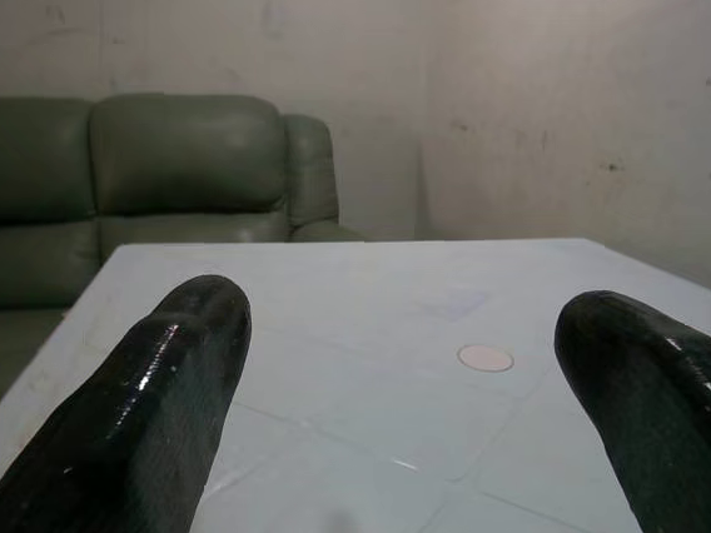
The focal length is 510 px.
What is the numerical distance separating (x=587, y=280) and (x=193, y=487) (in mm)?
735

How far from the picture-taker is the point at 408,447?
33.4 centimetres

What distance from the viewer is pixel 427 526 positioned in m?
0.272

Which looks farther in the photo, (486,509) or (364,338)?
(364,338)

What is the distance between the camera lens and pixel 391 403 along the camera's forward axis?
0.383m

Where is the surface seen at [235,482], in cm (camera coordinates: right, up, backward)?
(-7.0, -12.7, -29.8)

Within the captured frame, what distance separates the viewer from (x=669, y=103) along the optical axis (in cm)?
83.1

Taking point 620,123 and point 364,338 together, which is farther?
point 620,123

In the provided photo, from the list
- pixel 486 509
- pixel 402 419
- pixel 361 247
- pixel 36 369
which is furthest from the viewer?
pixel 361 247

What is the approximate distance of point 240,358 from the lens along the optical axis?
9.8 cm

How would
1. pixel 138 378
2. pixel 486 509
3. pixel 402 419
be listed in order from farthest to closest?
pixel 402 419, pixel 486 509, pixel 138 378

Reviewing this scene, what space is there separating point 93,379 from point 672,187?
97.0 cm

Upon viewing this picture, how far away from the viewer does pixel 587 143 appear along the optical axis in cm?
98.8

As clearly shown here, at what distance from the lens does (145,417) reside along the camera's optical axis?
6.2 cm

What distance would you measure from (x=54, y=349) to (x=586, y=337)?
0.472m

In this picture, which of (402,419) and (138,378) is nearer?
(138,378)

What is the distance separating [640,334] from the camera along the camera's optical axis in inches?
3.02

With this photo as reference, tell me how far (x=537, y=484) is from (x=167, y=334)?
29.5cm

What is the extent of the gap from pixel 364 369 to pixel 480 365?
103 millimetres

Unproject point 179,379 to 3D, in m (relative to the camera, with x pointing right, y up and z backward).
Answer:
(-0.024, -0.015, -0.069)

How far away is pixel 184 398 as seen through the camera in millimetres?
71

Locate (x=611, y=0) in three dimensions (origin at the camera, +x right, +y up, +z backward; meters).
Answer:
(0.473, 0.491, -0.912)

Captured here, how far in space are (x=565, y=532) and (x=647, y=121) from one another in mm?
819
